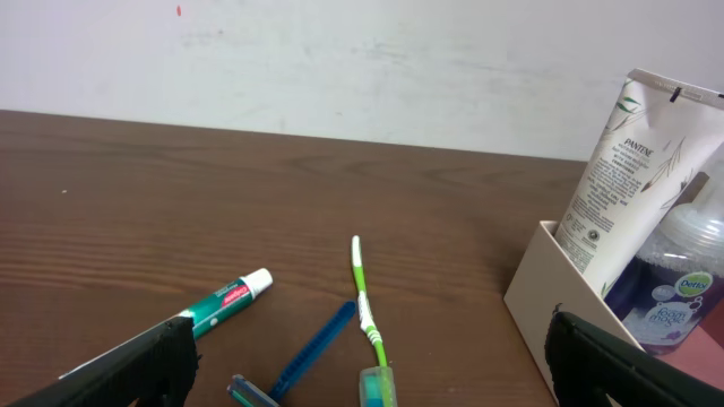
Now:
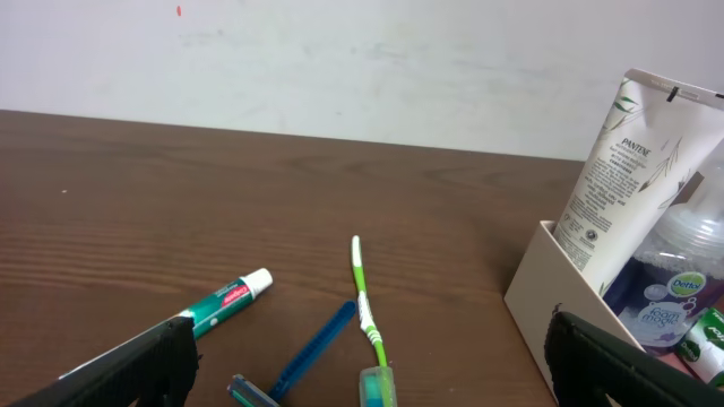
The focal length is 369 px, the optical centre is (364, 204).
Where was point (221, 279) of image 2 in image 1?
[221, 279]
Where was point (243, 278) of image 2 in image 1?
[243, 278]
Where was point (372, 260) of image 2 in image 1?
[372, 260]
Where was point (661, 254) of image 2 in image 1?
[666, 255]
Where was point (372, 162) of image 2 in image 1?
[372, 162]
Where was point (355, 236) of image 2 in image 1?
[355, 237]
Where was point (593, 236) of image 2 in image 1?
[595, 237]
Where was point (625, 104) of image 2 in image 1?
[627, 104]
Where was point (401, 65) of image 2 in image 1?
[401, 64]
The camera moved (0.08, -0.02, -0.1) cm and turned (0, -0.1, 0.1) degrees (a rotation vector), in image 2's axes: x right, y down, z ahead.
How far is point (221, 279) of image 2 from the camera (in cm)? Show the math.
Match in image 1: (221, 279)
Lens distortion: small
Without the rotation = (221, 279) rotated by (0, 0.1, -0.1) degrees = (222, 279)
Parallax in x = 222 - 221 = 1 px, too small to triangulate
Estimated depth ~ 32.9 cm
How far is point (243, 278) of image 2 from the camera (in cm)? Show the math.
Match in image 1: (243, 278)
Lens distortion: small
Without the rotation = (243, 278) rotated by (0, 0.1, -0.1) degrees = (244, 278)
Parallax in x = 244 - 243 = 1 px, too small to triangulate
Estimated depth ~ 30.4 cm
